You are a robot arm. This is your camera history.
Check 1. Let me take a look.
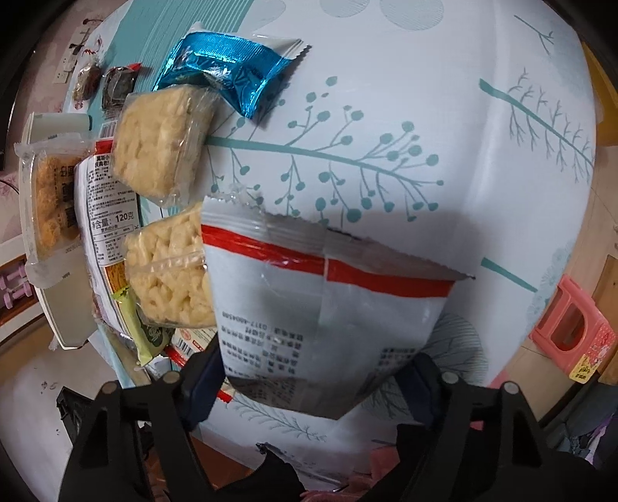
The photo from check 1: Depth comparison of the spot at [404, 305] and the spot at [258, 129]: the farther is the spot at [258, 129].
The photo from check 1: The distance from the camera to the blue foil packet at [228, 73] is 7 cm.
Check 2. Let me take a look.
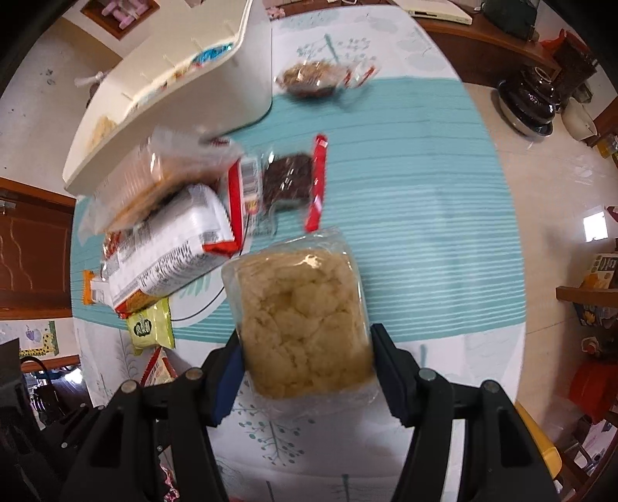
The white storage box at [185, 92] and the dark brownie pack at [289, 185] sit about 11 cm from each other.
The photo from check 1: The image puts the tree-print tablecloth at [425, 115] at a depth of 8 cm.
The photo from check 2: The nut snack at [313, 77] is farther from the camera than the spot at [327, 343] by 5 cm.
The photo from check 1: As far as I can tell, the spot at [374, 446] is 16 cm from the camera.
